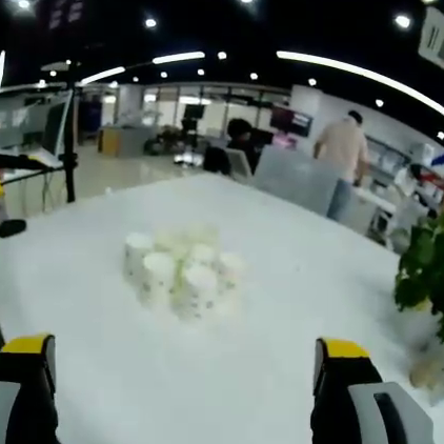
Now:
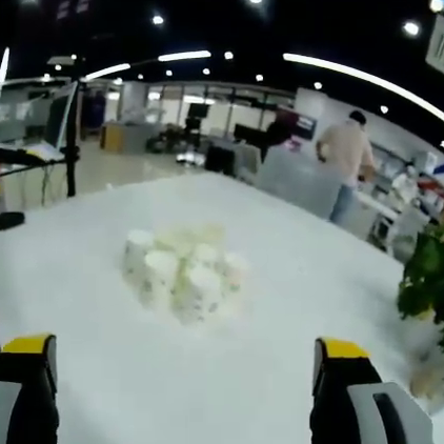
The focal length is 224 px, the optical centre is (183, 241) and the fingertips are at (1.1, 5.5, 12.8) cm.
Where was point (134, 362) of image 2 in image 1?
[134, 359]
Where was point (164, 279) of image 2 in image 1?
[162, 280]
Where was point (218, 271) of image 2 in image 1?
[214, 270]
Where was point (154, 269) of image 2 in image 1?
[152, 272]
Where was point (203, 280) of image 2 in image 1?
[200, 279]
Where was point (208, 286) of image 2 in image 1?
[204, 285]
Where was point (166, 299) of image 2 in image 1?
[165, 298]
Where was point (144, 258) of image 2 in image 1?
[143, 260]
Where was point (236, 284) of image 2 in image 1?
[232, 282]
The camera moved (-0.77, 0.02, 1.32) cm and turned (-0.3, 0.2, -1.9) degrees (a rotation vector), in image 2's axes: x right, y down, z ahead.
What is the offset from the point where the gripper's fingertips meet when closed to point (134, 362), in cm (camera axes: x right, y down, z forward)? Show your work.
Same point in image 1: (134, 359)
Lens distortion: too large to triangulate
Depth by eye ≈ 26.7 cm
Right of the camera ≈ -6.7 cm
Down from the camera ≈ 16.4 cm
Offset = (right, down, depth) − fingertips = (-6.7, 16.4, 26.7) − (1.1, 5.5, 12.8) = (-7.8, 10.9, 13.9) cm
If I closed now, would that point be between the fingertips? no
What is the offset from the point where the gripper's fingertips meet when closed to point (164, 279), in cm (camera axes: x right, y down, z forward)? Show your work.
Same point in image 1: (162, 280)
Lens distortion: small
Without the rotation = (162, 280) rotated by (0.3, -0.2, 1.9) degrees = (160, 278)
Disparity in x = 160 − 164 = -4 px, too small to triangulate
Depth by eye ≈ 32.7 cm
Right of the camera = (x − centre x) × depth / focal length = (164 − 183) × 32.7 / 224 = -2.8 cm
Down from the camera = (y − centre y) × depth / focal length = (279 − 241) × 32.7 / 224 = 5.5 cm
Offset = (right, down, depth) − fingertips = (-2.8, 5.5, 32.7) − (1.1, 5.5, 12.8) = (-3.9, 0.0, 19.9) cm
If I closed now, would that point be between the fingertips? no
